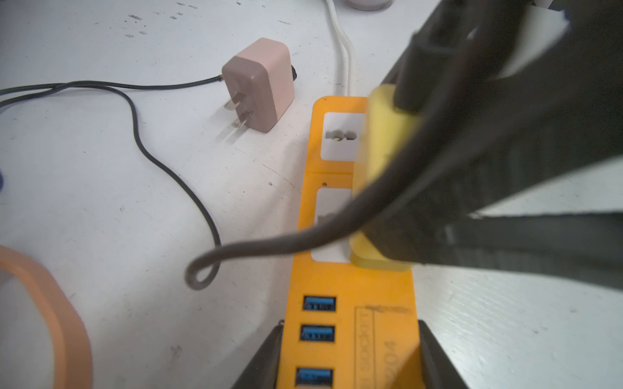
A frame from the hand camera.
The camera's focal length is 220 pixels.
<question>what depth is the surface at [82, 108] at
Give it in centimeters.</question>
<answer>19.6</answer>
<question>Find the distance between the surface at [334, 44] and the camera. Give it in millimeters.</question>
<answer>243</answer>
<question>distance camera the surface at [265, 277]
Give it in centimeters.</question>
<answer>12.8</answer>
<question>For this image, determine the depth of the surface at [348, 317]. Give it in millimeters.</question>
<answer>83</answer>
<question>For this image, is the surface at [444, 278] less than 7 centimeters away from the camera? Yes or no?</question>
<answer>no</answer>
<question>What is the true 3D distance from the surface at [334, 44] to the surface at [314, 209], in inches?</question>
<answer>8.5</answer>
